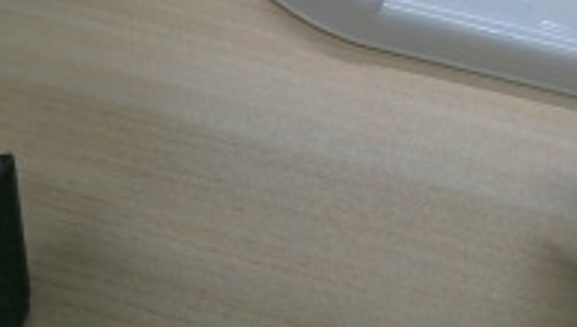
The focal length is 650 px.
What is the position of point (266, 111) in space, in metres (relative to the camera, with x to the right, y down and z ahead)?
(-0.004, -0.009, 0.114)

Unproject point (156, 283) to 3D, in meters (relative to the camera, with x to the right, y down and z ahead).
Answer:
(-0.020, 0.018, 0.100)

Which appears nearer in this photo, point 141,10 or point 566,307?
point 566,307

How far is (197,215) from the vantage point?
10.5cm

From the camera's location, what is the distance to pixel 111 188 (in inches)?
4.17

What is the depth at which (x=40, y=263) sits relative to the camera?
0.100 meters

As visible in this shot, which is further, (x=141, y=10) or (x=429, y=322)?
(x=141, y=10)

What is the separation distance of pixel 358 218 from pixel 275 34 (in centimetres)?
3.9

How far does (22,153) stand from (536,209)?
0.283 feet

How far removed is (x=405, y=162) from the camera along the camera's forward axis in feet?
0.362

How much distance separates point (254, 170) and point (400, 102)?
0.029 m

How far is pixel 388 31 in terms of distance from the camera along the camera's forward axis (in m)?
0.117

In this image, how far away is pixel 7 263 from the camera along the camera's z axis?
0.075m

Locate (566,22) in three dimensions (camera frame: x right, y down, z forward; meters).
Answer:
(0.048, -0.024, 0.112)

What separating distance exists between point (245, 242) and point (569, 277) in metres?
0.051

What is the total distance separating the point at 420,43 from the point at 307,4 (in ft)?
0.072

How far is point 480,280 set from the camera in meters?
0.102

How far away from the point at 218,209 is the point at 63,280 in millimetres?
26

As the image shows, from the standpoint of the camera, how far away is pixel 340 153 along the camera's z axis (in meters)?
0.111

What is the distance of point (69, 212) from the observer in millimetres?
104
